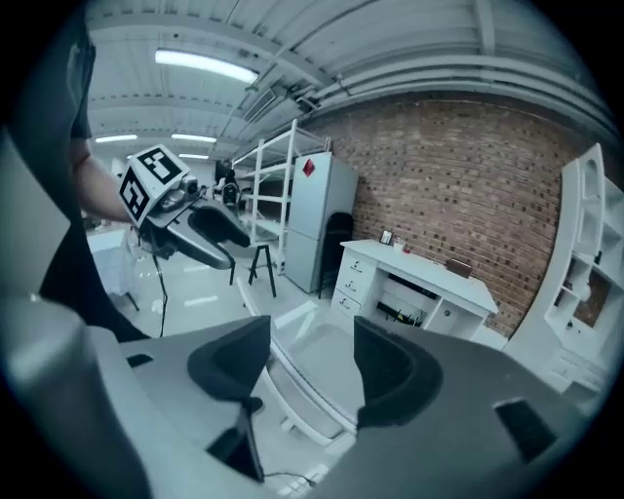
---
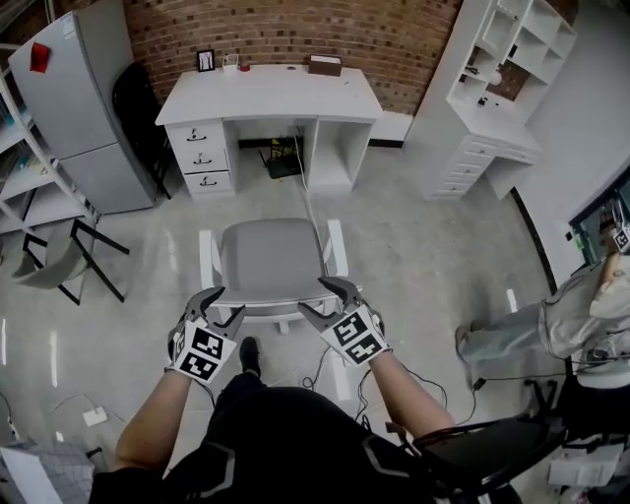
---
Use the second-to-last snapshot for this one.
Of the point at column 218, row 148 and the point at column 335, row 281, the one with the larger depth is the point at column 218, row 148.
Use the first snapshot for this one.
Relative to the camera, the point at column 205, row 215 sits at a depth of 0.2 metres.
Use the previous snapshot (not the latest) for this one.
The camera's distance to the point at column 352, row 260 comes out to 1.2 metres.
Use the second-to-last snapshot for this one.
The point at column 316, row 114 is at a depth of 1.9 metres.
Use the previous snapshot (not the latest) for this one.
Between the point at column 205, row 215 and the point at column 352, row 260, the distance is 1.1 metres.
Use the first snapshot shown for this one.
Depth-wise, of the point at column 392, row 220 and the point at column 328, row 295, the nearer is the point at column 392, row 220.
